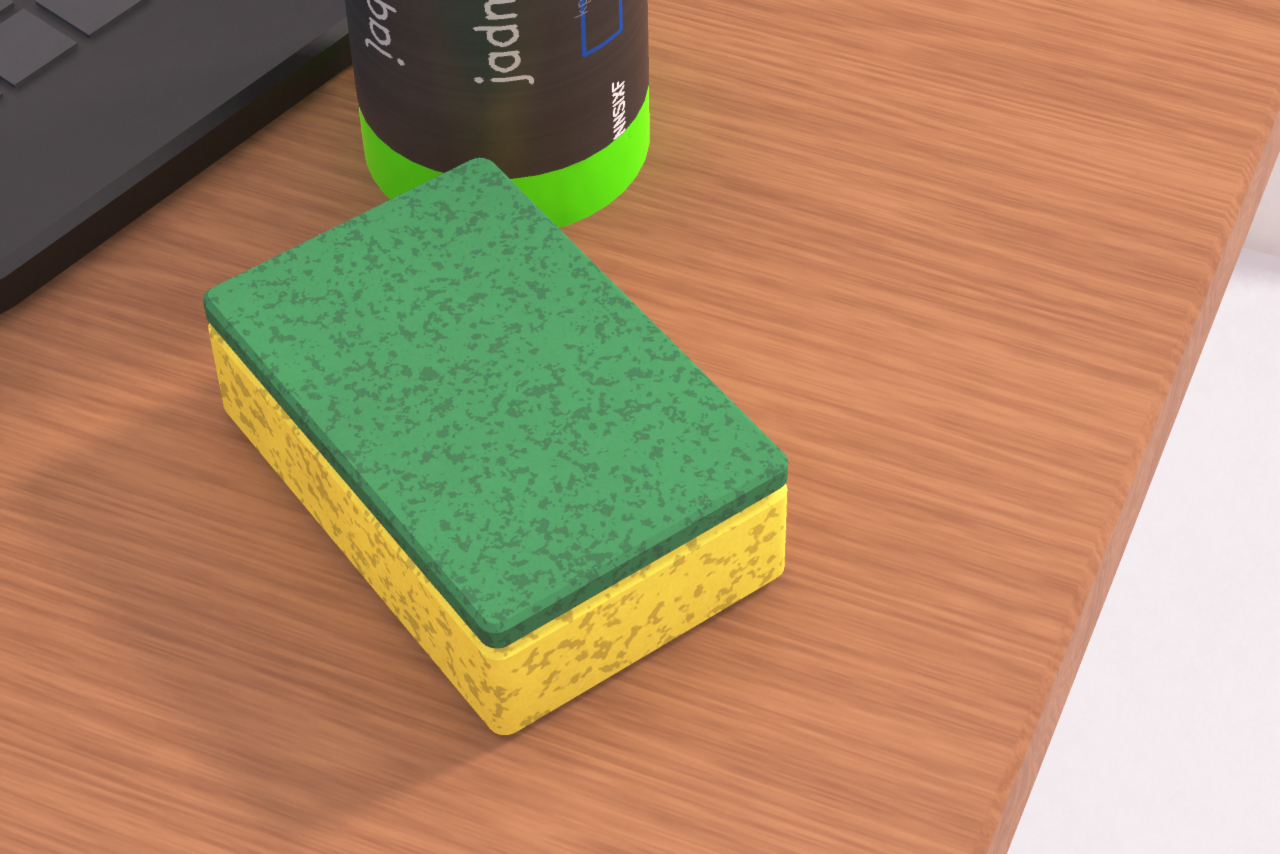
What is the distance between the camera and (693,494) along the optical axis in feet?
1.423

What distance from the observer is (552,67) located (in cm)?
48.6

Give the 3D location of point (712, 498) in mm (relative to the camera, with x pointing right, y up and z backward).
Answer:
(11, -11, -433)

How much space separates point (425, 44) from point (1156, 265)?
141 mm

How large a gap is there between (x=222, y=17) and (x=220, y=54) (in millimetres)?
11

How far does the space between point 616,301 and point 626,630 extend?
5.8 centimetres

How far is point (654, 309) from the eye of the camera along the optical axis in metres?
0.502

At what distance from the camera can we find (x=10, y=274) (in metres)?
0.497

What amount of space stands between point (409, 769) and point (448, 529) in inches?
1.56

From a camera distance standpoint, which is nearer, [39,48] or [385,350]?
[385,350]

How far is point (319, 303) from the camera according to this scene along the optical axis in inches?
18.21

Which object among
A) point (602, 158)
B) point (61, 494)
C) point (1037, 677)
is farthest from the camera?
point (602, 158)

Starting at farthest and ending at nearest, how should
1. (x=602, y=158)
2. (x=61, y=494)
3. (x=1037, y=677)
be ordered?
(x=602, y=158) > (x=61, y=494) > (x=1037, y=677)

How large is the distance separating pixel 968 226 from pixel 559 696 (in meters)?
0.134

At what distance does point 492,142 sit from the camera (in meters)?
0.497

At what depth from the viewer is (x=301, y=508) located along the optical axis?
0.472 meters

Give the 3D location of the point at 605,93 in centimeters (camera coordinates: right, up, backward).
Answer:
(-0.6, 6.1, -49.9)

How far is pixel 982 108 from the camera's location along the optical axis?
53.6 centimetres

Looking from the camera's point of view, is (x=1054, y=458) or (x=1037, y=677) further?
(x=1054, y=458)

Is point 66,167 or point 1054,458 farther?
point 66,167

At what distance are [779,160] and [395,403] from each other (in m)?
0.115

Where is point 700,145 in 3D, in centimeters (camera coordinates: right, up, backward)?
(1.2, 5.5, -53.1)

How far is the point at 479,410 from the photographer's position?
44.6cm
